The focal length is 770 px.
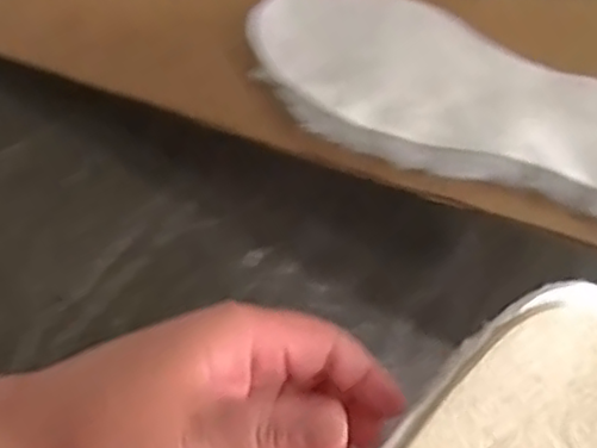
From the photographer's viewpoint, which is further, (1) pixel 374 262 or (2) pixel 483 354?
(1) pixel 374 262

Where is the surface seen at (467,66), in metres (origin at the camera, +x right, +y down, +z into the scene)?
(0.095, -0.088, 0.418)

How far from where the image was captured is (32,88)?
1.703 ft

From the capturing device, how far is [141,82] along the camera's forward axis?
505 millimetres

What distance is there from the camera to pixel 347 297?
0.48m

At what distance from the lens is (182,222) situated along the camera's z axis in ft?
1.62

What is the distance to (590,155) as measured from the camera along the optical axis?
14.47 inches

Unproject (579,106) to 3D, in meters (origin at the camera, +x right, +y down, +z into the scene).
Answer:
(0.145, -0.061, 0.382)

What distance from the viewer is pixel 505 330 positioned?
0.27 meters

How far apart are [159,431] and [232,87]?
0.937ft

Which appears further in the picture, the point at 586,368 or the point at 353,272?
the point at 353,272

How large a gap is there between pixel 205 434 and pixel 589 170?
22.1 centimetres

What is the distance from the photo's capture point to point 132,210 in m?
0.50

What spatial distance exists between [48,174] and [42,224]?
32 mm

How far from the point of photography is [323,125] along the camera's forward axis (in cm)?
41.6

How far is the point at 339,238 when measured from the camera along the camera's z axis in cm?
48.4

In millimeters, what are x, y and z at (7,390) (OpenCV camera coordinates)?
(-105, 60, 296)

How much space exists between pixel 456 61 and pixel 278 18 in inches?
4.43

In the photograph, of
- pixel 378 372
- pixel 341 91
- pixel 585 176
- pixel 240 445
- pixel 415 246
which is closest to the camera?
pixel 240 445

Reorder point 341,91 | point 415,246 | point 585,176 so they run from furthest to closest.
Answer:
point 415,246 → point 341,91 → point 585,176

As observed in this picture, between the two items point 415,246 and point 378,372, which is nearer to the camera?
point 378,372

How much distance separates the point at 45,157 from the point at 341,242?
0.646 feet

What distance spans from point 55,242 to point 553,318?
0.33 m
